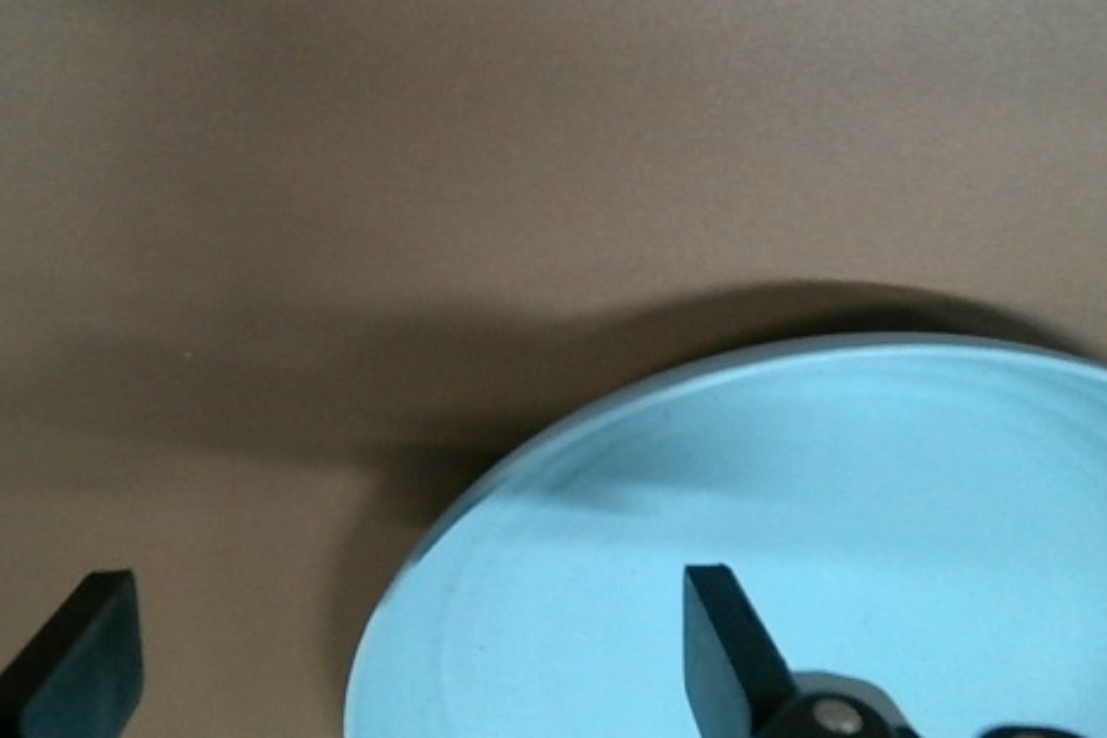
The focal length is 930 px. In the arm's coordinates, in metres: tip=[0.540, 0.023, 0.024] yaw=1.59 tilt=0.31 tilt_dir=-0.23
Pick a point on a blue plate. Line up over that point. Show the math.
Blue plate: at (976, 526)
Where the gripper would land: (431, 485)
Offset right in the image ≈ 0.109 m
Offset up in the image ≈ -0.005 m
Image right, in the arm's axes = (cos(yaw), sin(yaw)) = (cos(1.59), sin(1.59)) = (-0.019, 1.000)
Image up, in the arm's axes = (-sin(yaw), cos(yaw)) = (-1.000, -0.019)
Move = offset right × image right + offset up × image up = 0.109 × (-0.019, 1.000) + (-0.005) × (-1.000, -0.019) = (0.003, 0.109) m
New position = tip + move = (0.540, 0.023) + (0.003, 0.109) = (0.543, 0.132) m
Length of the move = √(0.003² + 0.109²) = 0.109 m
Lined up before the move (within 0.02 m)? 0.109 ≥ 0.02, so no
